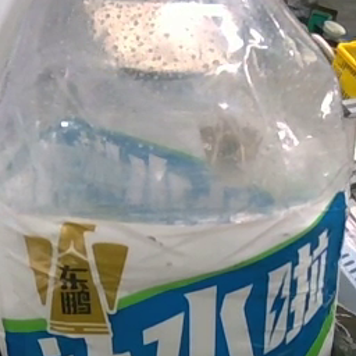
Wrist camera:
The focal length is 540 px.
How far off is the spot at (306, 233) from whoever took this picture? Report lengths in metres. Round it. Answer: About 0.09 metres.
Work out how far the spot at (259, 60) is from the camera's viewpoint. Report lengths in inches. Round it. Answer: About 4 inches.
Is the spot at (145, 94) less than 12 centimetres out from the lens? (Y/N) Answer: Y.
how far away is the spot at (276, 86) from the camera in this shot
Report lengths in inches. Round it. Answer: About 4 inches.
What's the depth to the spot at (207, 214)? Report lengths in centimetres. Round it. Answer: About 8 centimetres.
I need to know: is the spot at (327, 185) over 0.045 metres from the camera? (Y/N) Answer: Y.
